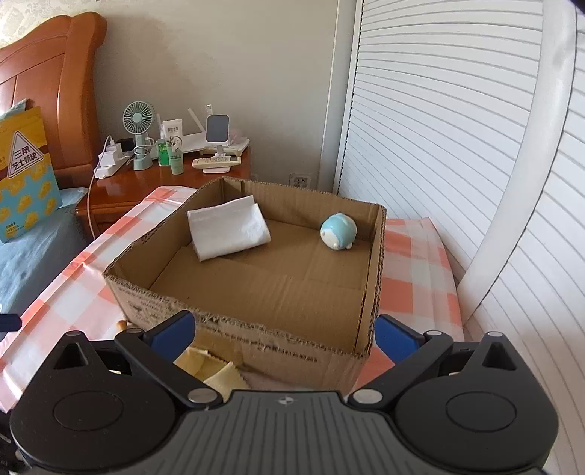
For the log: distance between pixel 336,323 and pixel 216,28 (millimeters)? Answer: Roughly 948 mm.
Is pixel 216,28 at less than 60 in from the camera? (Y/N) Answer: Y.
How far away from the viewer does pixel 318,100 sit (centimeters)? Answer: The depth is 92.5 cm.
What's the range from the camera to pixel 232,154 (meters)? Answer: About 0.824 m from the camera.
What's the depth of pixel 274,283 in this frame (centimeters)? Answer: Somewhere near 32.2 cm.
